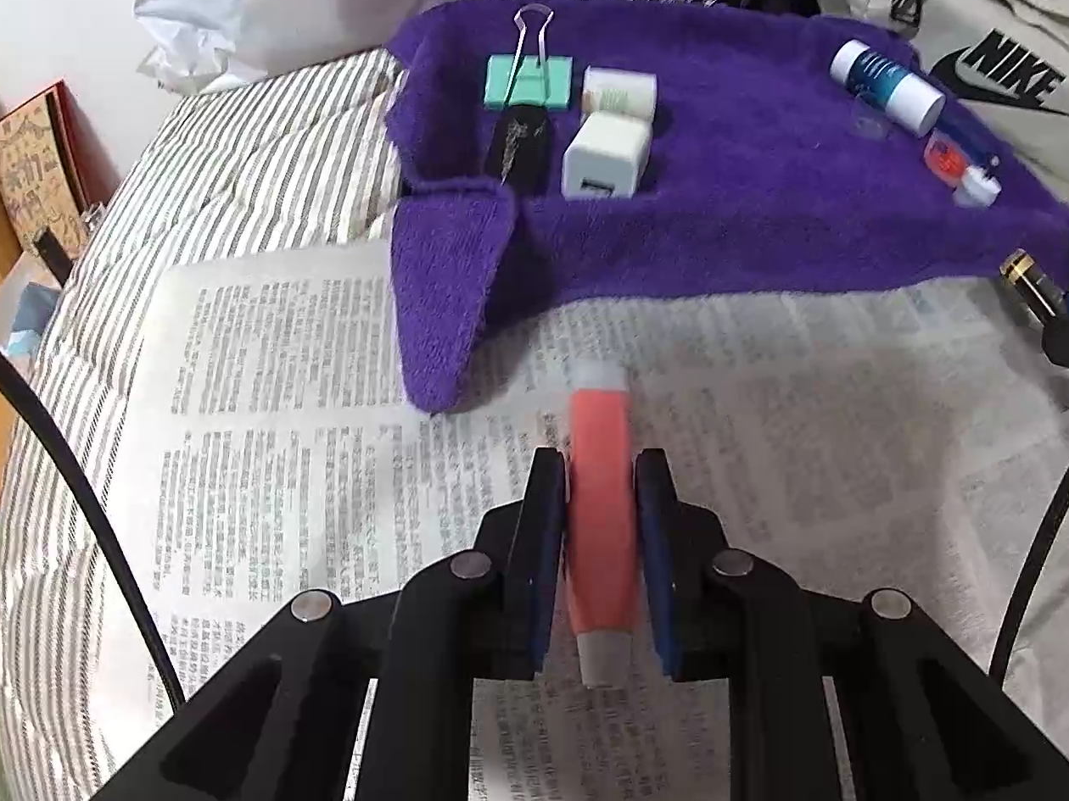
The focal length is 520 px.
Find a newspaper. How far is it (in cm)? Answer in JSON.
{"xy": [867, 441], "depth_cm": 14.9}
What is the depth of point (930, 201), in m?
0.233
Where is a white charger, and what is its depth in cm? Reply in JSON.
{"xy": [607, 154], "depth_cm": 17.8}
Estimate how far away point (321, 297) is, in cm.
16.2
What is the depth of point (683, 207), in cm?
15.1
